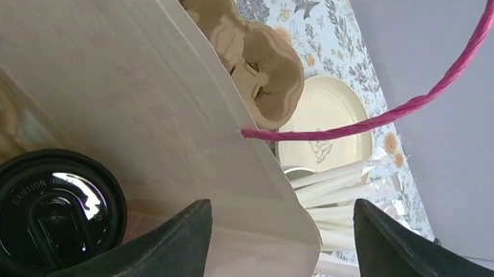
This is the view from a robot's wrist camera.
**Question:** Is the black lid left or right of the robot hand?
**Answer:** Left

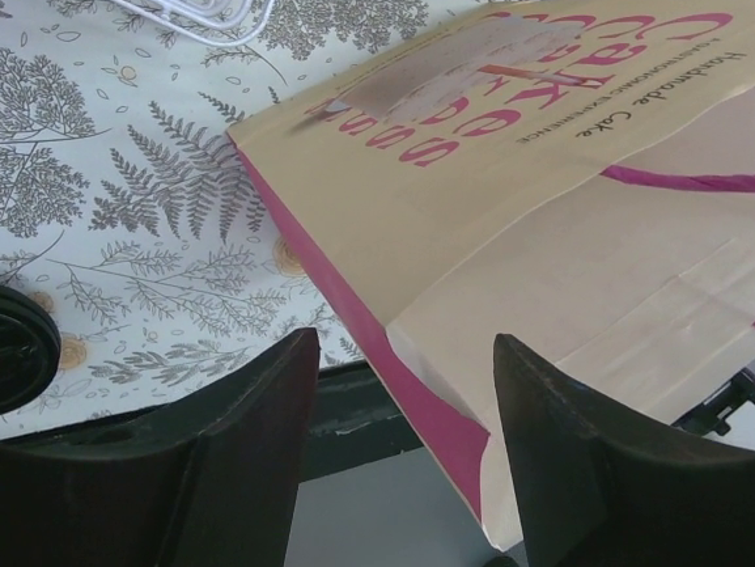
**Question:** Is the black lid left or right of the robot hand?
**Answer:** Left

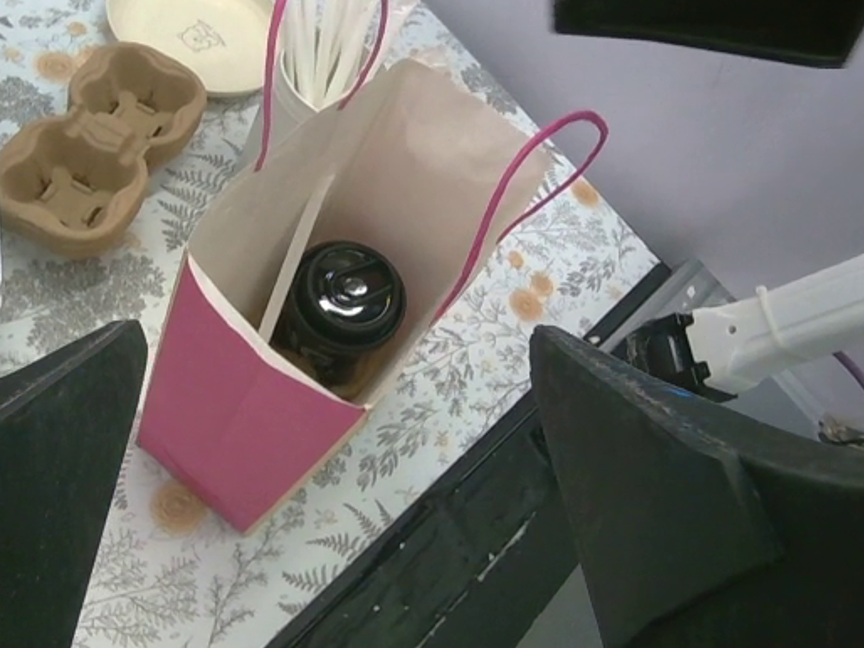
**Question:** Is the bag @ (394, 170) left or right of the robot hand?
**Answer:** Right

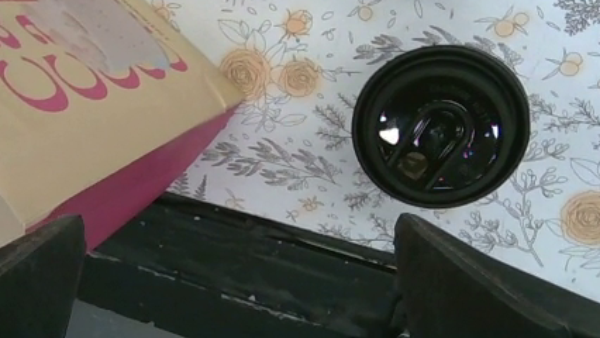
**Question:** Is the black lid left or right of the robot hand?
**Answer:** Right

